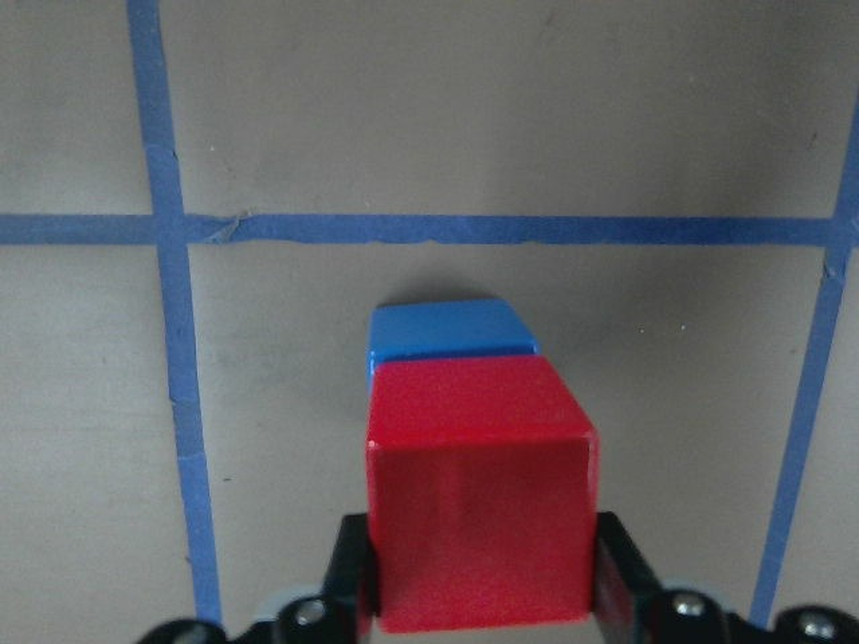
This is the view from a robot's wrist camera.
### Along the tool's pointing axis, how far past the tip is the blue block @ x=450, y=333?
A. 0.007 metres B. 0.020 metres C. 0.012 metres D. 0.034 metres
D

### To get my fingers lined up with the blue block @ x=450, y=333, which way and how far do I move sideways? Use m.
Left by 0.007 metres.

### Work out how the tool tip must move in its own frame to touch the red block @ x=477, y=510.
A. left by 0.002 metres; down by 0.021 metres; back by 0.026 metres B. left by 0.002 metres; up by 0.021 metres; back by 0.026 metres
B

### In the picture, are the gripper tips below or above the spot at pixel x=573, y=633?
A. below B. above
B

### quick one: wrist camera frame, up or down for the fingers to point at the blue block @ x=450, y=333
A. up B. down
A

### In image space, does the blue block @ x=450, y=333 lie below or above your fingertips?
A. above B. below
A

